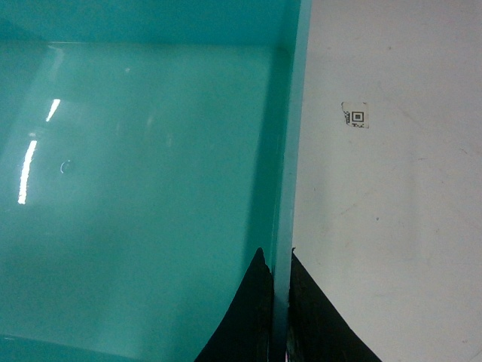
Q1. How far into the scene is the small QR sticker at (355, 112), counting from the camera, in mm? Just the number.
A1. 208

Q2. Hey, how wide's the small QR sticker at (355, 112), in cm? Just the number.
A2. 1.6

